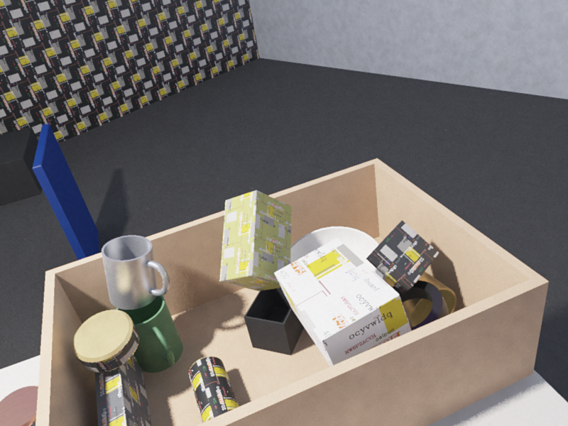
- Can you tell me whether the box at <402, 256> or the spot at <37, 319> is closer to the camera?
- The box at <402, 256>
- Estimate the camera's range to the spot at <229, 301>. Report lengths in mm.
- Roughly 898 millimeters
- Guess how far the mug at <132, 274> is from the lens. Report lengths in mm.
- Roughly 718 millimeters
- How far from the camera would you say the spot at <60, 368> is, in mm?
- Roughly 636 millimeters
